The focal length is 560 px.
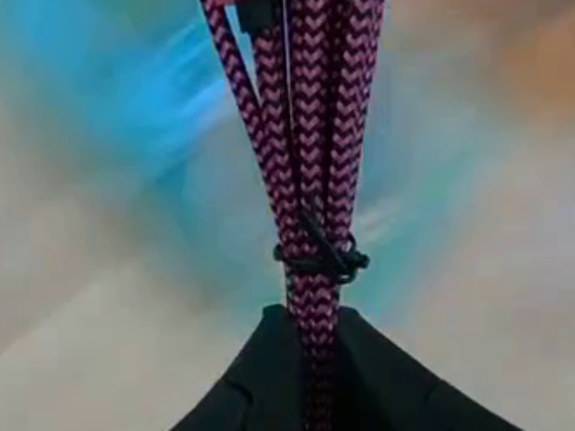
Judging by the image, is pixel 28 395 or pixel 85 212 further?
pixel 85 212

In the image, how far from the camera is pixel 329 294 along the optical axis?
9.7 cm

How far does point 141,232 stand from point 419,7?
11.24 inches

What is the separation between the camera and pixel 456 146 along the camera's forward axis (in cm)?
42.2

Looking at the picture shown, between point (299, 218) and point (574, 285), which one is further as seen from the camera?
point (574, 285)

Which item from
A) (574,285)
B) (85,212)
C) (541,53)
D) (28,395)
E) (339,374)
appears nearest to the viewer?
(339,374)

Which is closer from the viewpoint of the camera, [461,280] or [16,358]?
[16,358]

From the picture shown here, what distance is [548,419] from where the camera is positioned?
0.409 m

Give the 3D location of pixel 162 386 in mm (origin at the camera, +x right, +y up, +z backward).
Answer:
(-61, -84, -270)

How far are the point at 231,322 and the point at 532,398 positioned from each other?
9.52 inches

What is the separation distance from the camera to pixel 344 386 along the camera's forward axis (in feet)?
0.277

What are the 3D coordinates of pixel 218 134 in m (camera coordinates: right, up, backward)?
(-0.040, 0.046, -0.319)

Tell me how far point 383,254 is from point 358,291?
0.105 ft

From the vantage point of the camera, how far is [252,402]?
0.068 m

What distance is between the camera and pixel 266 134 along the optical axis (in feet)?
0.313

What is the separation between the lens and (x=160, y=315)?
0.912 ft

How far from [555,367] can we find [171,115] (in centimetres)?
33.3

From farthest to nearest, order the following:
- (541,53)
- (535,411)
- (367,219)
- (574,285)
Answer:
(541,53)
(574,285)
(535,411)
(367,219)

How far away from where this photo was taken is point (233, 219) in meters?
0.312

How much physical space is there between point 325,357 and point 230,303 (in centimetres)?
21.2

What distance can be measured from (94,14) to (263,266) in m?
0.163

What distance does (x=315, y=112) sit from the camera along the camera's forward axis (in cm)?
9.3

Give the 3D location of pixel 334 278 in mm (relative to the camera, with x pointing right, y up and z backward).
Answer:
(8, -11, -98)
